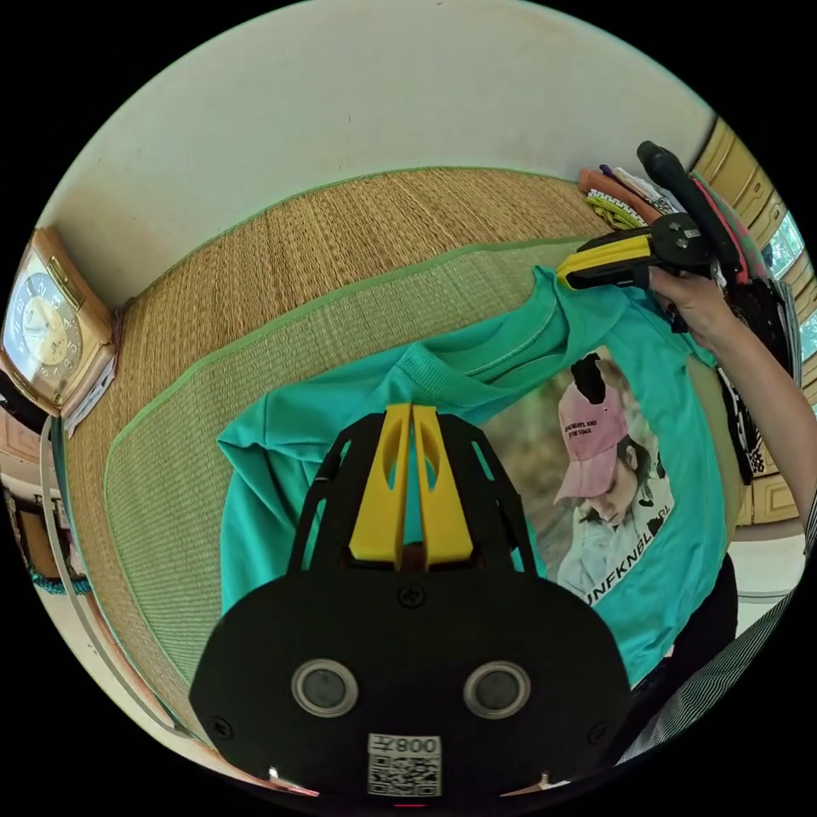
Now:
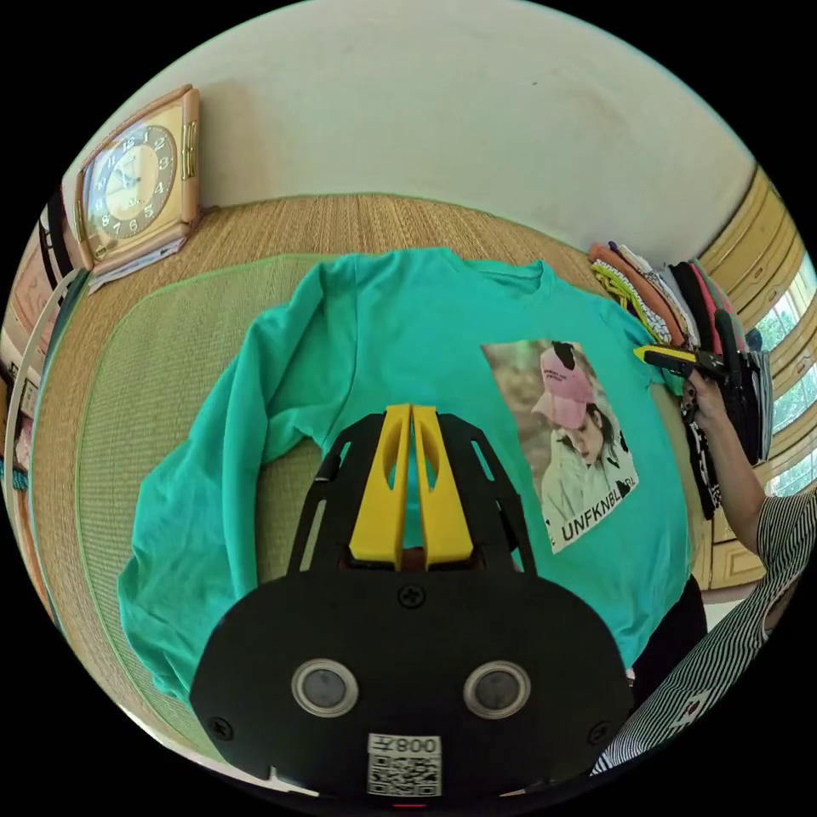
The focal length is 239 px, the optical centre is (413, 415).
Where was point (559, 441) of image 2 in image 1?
[583, 520]
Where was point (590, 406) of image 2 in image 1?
[622, 443]
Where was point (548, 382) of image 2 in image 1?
[572, 444]
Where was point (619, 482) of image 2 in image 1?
[652, 521]
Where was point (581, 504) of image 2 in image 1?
[603, 571]
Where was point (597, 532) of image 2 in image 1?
[620, 586]
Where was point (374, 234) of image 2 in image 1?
[292, 270]
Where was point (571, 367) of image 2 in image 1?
[600, 397]
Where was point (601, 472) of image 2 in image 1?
[630, 526]
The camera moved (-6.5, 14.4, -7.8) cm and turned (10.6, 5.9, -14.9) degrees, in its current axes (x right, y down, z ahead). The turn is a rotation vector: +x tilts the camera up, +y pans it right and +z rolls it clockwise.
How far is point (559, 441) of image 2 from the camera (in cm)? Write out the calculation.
Match in image 1: (583, 520)
Lens distortion: too large to triangulate
Depth ~ 25.9 cm
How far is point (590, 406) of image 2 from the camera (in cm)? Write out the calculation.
Match in image 1: (622, 443)
Lens distortion: too large to triangulate
Depth ~ 29.7 cm
